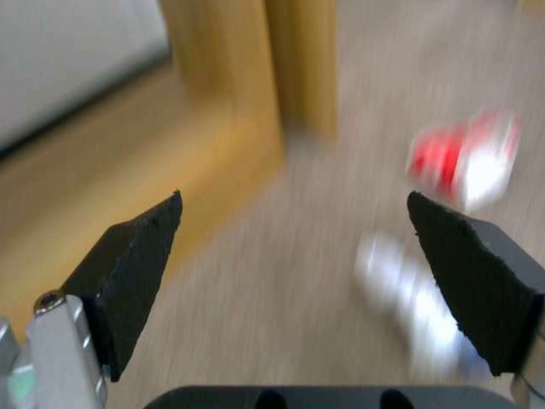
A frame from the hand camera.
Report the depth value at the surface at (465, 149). 0.415 m from the camera.
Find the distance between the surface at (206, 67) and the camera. 0.573 m from the camera.
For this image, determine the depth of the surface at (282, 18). Depth: 0.479 m.
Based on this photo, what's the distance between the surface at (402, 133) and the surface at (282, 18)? Close to 0.277 m.
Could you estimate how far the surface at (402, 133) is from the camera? It's roughly 0.534 m from the lens.
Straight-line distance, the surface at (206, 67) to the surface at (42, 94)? About 0.508 m apart.
